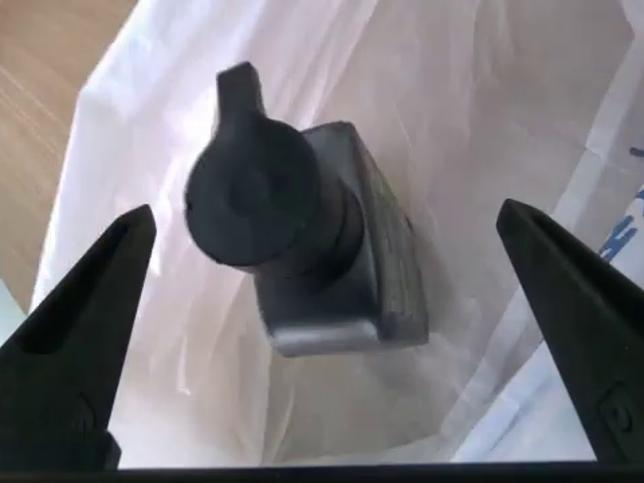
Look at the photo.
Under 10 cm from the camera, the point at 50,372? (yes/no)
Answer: Yes
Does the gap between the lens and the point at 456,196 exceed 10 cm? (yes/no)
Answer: Yes
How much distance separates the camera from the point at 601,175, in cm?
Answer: 16.7 cm
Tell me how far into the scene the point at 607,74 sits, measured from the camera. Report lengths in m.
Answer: 0.173 m
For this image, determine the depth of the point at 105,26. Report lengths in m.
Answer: 0.336 m
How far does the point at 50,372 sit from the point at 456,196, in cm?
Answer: 15.3 cm
